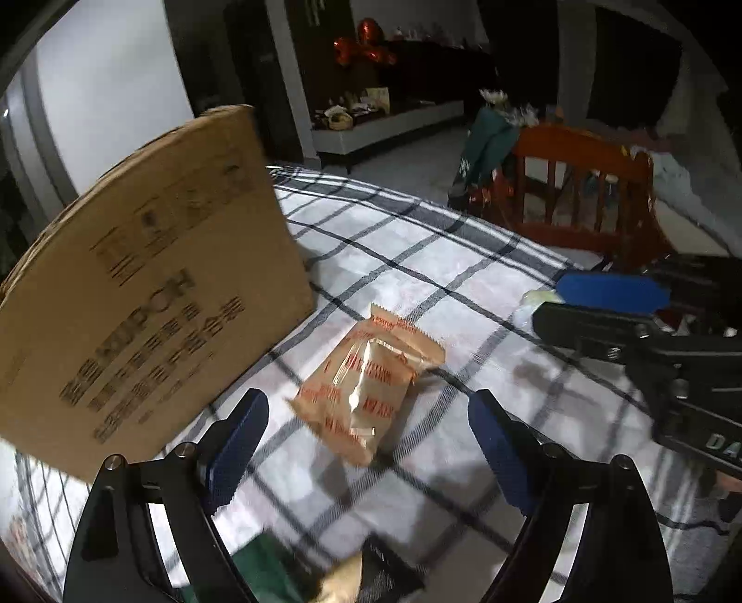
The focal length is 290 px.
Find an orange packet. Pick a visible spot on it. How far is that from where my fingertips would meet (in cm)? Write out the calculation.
Where the fingertips would meet: pixel (367, 389), depth ≈ 13.1 cm
Orange packet: pixel (351, 398), depth ≈ 13.0 cm
Forward = object depth - fingertip depth = 13.0 - 13.1 = -0.1 cm
Right of the fingertips ≈ -0.7 cm
Down from the fingertips ≈ 0.4 cm
Total distance = sqrt(forward^2 + right^2 + down^2) = sqrt((-0.1)^2 + (-0.7)^2 + 0.4^2) = 0.8 cm
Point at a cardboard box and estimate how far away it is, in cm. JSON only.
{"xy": [171, 275], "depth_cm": 10.9}
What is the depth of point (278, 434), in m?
0.153
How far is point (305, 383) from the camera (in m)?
0.164
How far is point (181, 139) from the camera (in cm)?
8.0
